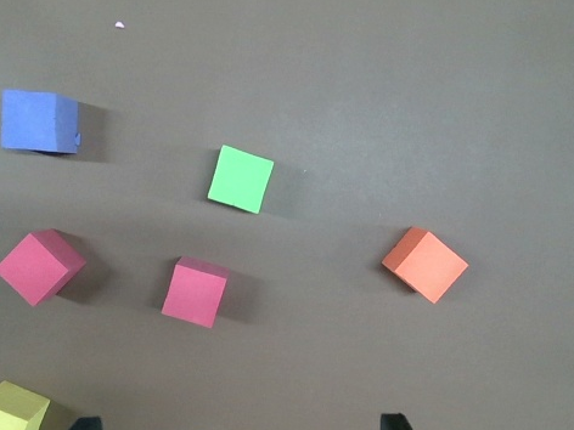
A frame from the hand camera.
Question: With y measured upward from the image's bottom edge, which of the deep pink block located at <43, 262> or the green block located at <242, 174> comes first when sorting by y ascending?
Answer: the deep pink block

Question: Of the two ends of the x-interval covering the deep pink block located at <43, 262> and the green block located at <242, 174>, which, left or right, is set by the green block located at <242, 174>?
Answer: right

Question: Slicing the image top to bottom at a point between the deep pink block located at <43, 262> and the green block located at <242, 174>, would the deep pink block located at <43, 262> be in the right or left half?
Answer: left

